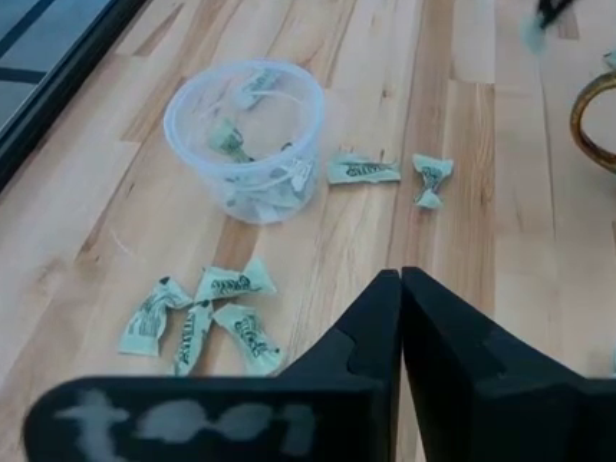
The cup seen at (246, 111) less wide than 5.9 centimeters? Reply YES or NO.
NO.

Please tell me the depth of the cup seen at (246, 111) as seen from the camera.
14.3 inches.

